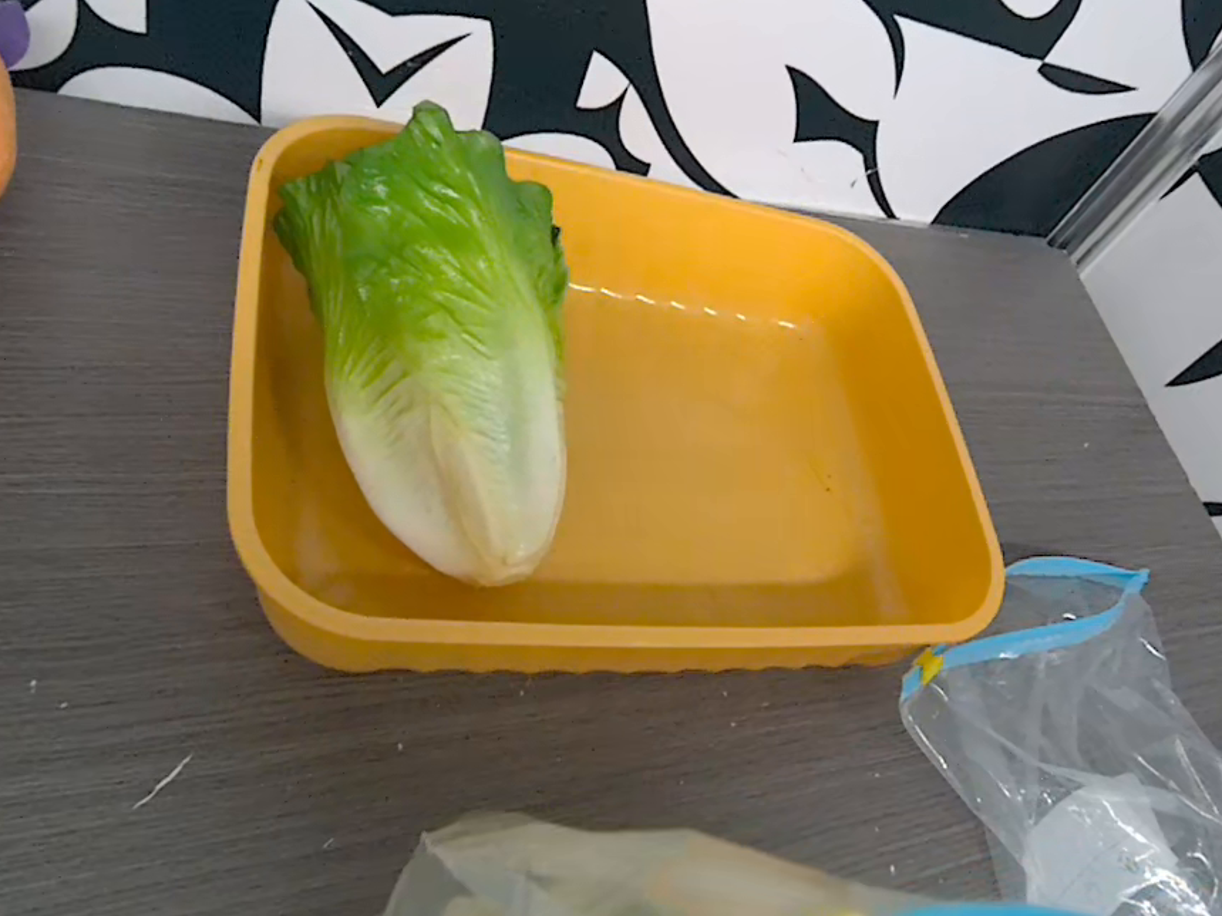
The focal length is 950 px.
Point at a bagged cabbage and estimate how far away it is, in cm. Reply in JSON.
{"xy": [428, 248], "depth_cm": 36.4}
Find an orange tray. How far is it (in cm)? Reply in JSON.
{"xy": [778, 525], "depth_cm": 51.0}
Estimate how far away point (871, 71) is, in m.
0.634
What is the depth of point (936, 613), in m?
0.473
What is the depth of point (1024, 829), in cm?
46.9
